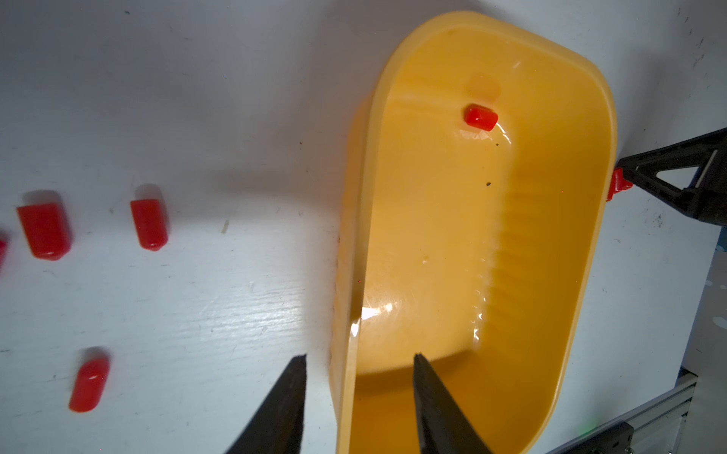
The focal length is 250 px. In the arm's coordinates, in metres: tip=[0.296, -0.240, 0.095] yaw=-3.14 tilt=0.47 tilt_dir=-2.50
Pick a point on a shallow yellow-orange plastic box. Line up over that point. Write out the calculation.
Shallow yellow-orange plastic box: pixel (473, 210)
Going straight down, the gripper lands at: (350, 349)
Error right in the image ≈ 0.125 m
Error up in the image ≈ 0.038 m
Image right, in the arm's axes = (cos(yaw), sin(yaw)) = (cos(-3.14), sin(-3.14)) = (-1.000, -0.002)
Image up, in the arm's axes = (-sin(yaw), cos(yaw)) = (0.002, -1.000)
Move = error right × image right + error up × image up = 0.125 × (-1.000, -0.002) + 0.038 × (0.002, -1.000) = (-0.125, -0.038) m
Target = tip + move = (0.296, -0.240) + (-0.125, -0.038) = (0.171, -0.278) m
Distance to move = √((-0.125)² + (-0.038)²) = 0.131 m
Lined up before the move (within 0.02 m)? 0.131 ≥ 0.02, so no
